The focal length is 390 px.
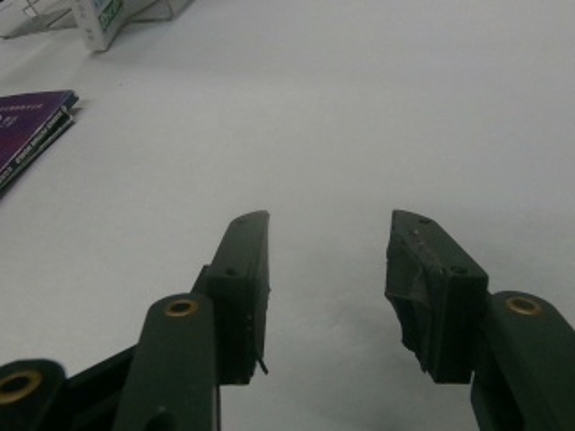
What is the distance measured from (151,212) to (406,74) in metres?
0.147

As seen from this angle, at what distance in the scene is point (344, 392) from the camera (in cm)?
11.3

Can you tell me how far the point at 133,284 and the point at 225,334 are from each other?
0.096m

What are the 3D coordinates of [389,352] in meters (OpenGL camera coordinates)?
(0.031, -0.042, -0.117)

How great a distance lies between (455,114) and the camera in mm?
176

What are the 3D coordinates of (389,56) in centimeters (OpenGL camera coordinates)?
(5.7, 8.9, -21.8)

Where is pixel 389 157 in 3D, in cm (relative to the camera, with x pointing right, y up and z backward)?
(4.4, 2.5, -16.9)

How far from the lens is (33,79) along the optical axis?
1.049 ft

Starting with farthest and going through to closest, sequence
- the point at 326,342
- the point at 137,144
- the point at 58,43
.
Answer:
the point at 58,43, the point at 137,144, the point at 326,342

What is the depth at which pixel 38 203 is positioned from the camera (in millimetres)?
208

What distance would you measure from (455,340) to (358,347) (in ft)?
0.167

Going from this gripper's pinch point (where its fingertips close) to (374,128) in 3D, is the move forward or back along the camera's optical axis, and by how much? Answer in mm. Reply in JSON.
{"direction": "forward", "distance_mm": 71}

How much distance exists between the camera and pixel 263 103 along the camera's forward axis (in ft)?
0.719

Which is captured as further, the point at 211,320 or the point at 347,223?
the point at 347,223

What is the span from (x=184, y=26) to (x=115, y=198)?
0.192 meters

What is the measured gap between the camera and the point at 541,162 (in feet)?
0.487

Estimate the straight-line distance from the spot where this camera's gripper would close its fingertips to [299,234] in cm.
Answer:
4.2

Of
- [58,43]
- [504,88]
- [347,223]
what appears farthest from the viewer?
[58,43]

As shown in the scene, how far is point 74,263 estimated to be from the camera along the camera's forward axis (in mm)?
173

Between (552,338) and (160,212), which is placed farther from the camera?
(160,212)

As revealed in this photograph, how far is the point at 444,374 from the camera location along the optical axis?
0.250ft

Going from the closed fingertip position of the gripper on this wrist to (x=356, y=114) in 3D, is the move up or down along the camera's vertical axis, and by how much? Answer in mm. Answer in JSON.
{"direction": "up", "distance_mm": 59}

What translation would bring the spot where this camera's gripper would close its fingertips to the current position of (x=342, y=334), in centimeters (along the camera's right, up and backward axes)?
(0.7, -3.0, -1.2)

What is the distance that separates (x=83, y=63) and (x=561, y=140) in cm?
33.3

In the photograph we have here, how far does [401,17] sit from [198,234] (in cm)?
18.7

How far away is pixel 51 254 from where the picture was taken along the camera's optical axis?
18.0 cm

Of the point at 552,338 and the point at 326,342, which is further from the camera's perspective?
the point at 326,342
